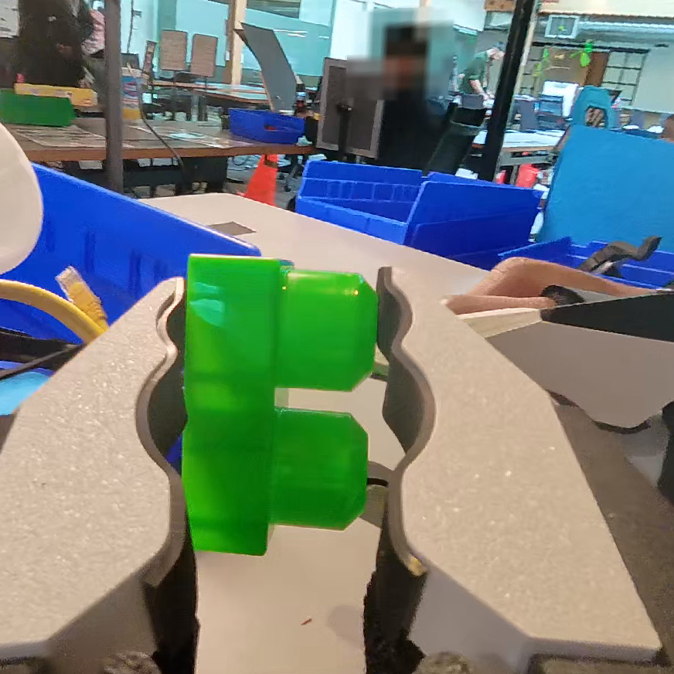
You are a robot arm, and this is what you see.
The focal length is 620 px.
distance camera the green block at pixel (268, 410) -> The green block at pixel (268, 410) appears at a camera distance of 12.9 cm.
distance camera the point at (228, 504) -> The point at (228, 504) appears at a camera distance of 13.2 cm.
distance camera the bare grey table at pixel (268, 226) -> The bare grey table at pixel (268, 226) appears at a camera distance of 75.5 cm.
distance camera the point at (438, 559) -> The point at (438, 559) appears at a camera distance of 7.1 cm.
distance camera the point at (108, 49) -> The point at (108, 49) appears at a camera distance of 75.0 cm.
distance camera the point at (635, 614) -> The point at (635, 614) appears at a camera distance of 6.8 cm.
